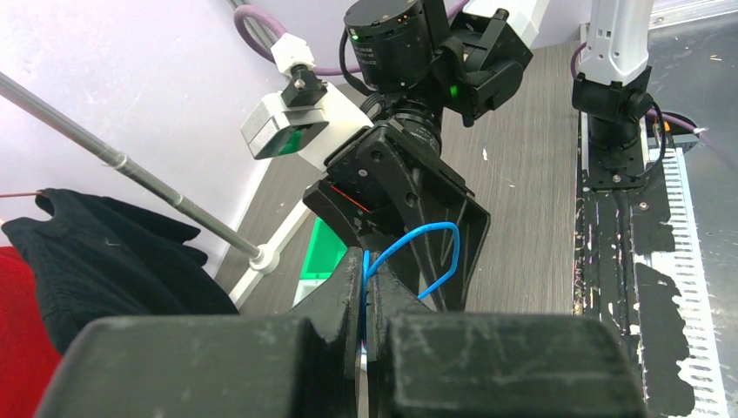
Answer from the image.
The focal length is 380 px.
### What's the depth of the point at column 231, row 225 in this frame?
89.5 centimeters

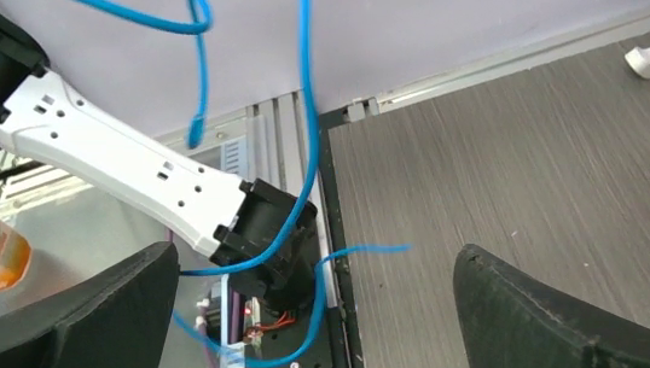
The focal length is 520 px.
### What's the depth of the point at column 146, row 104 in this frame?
73.9 centimeters

